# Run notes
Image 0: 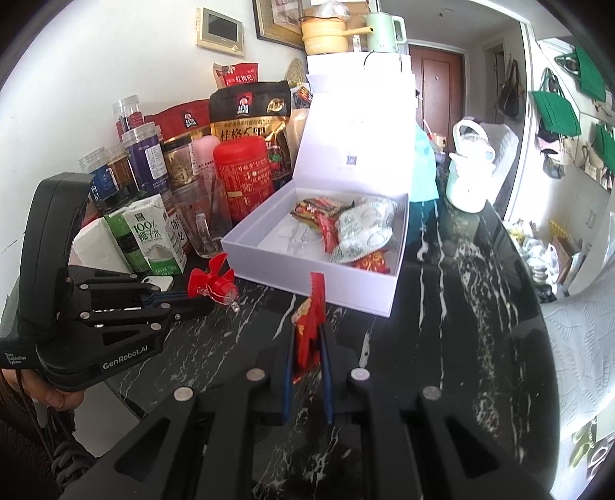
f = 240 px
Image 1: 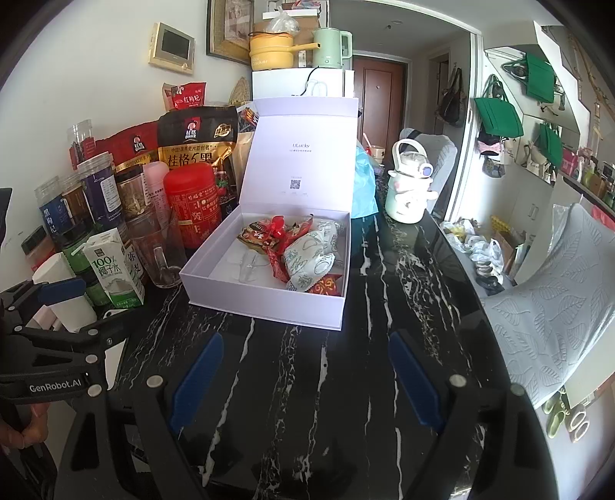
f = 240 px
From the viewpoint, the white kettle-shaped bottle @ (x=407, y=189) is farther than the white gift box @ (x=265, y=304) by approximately 6.5 inches.
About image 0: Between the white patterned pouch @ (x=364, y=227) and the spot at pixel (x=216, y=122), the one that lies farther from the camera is the spot at pixel (x=216, y=122).
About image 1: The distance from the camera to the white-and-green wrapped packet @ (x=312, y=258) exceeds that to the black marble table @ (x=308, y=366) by 2.0 inches.
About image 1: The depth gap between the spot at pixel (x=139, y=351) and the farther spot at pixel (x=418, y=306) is 2.8 inches.
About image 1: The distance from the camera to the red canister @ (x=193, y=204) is 14.7 inches.
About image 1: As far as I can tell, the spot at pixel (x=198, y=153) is 16.7 inches from the camera.
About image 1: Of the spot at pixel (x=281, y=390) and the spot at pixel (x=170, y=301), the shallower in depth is the spot at pixel (x=281, y=390).
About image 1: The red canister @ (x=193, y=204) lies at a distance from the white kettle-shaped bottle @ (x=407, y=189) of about 17.0 inches.
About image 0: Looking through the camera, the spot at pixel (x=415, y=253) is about 13.0 inches away.
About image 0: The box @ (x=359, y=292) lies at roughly 9.8 inches from the camera.
